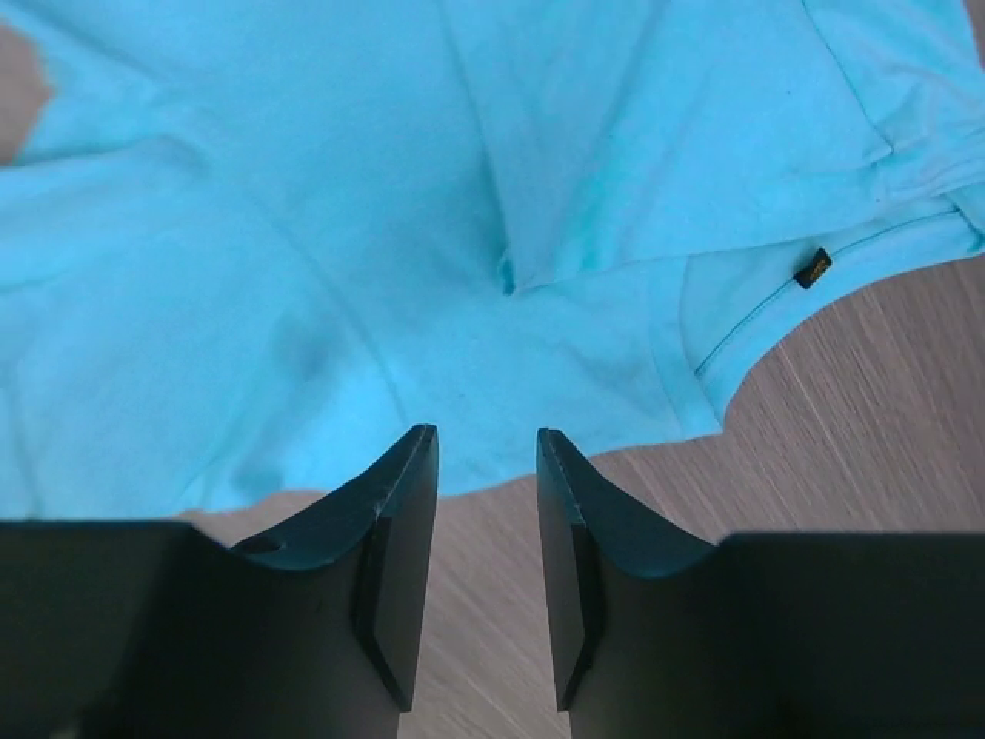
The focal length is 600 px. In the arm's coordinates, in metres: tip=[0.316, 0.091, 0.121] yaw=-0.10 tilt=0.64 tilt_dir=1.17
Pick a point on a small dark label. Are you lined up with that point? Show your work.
Small dark label: at (808, 276)
Where the gripper would land if lowered vertically: (430, 343)
Gap right in the picture ≈ 0.172 m
Gap up in the picture ≈ 0.026 m
Picture right, in the arm's axes = (cos(yaw), sin(yaw)) = (cos(-0.10), sin(-0.10)) = (0.995, -0.100)
Picture up, in the arm's axes = (-sin(yaw), cos(yaw)) = (0.100, 0.995)
Move = gap right × picture right + gap up × picture up = 0.172 × (0.995, -0.100) + 0.026 × (0.100, 0.995) = (0.174, 0.009) m
New position = tip + move = (0.316, 0.091) + (0.174, 0.009) = (0.490, 0.100) m
Length of the move = √(0.174² + 0.009²) = 0.174 m
Lined up (within 0.02 m)? 0.174 ≥ 0.02, so no
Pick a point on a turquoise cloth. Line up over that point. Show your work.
Turquoise cloth: at (305, 230)
Where the gripper would land if lowered vertically: (430, 343)
Gap right in the picture ≈ -0.047 m
Gap up in the picture ≈ 0.047 m
Picture right, in the arm's axes = (cos(yaw), sin(yaw)) = (cos(-0.10), sin(-0.10)) = (0.995, -0.100)
Picture up, in the arm's axes = (-sin(yaw), cos(yaw)) = (0.100, 0.995)
Move = gap right × picture right + gap up × picture up = -0.047 × (0.995, -0.100) + 0.047 × (0.100, 0.995) = (-0.042, 0.051) m
New position = tip + move = (0.316, 0.091) + (-0.042, 0.051) = (0.274, 0.142) m
Length of the move = √((-0.042)² + 0.051²) = 0.066 m
Lined up to begin with (within 0.02 m)? 0.066 ≥ 0.02, so no
